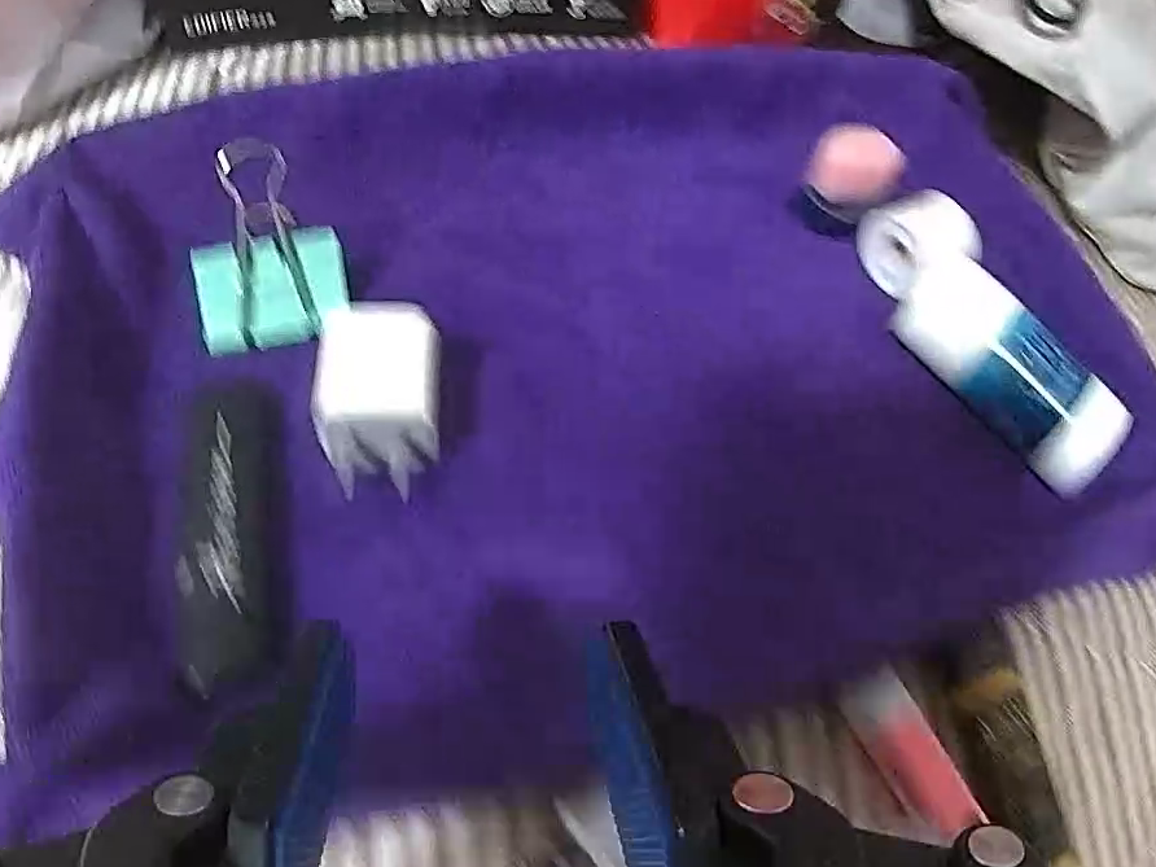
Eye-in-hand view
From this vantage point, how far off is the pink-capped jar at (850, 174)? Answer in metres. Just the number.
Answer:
0.231
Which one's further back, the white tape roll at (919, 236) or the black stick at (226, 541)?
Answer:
white tape roll
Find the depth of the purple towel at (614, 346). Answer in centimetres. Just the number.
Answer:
22.3
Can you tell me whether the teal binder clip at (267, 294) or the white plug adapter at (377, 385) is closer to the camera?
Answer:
white plug adapter
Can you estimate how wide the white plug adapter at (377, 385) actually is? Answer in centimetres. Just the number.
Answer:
3.0
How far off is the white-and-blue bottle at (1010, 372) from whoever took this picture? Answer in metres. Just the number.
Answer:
0.193
